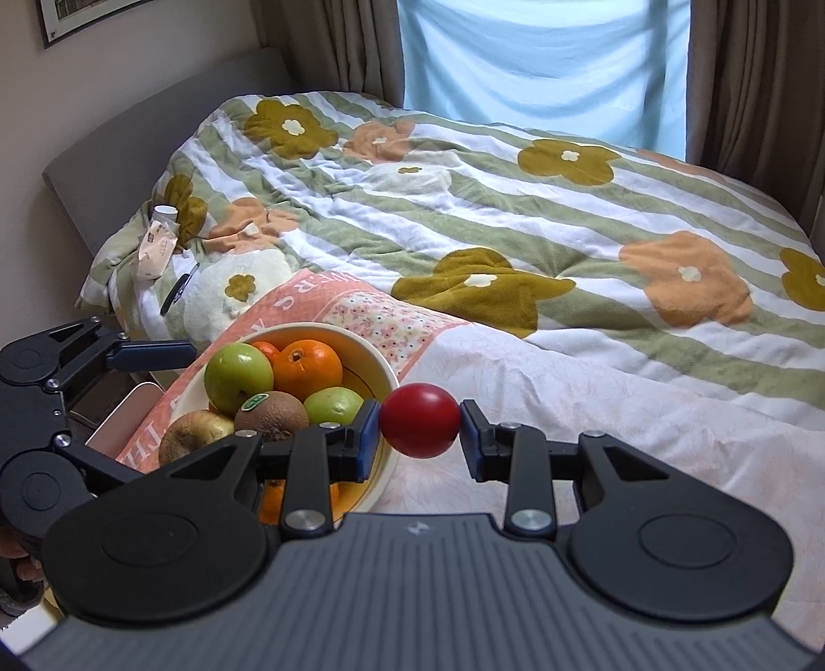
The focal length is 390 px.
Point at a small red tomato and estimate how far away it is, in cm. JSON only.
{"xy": [419, 418], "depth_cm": 13.3}
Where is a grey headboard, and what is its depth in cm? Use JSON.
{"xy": [98, 196], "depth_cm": 82.9}
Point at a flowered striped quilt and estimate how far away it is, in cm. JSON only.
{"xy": [654, 266], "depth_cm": 61.0}
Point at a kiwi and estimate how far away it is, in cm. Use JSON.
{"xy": [276, 415], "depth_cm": 20.9}
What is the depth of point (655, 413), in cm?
25.6
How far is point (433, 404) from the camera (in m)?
0.14
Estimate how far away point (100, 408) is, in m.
0.99
